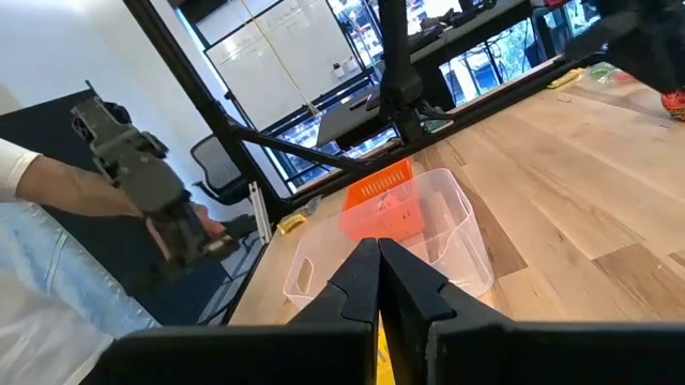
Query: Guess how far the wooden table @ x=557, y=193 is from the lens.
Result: About 0.388 meters
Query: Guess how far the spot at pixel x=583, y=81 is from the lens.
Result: About 0.615 meters
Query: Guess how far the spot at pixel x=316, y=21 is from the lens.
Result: About 2.966 meters
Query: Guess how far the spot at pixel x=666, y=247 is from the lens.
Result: About 0.265 meters
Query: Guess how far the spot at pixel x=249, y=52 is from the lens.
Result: About 3.117 meters
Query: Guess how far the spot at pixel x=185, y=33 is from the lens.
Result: About 3.132 meters
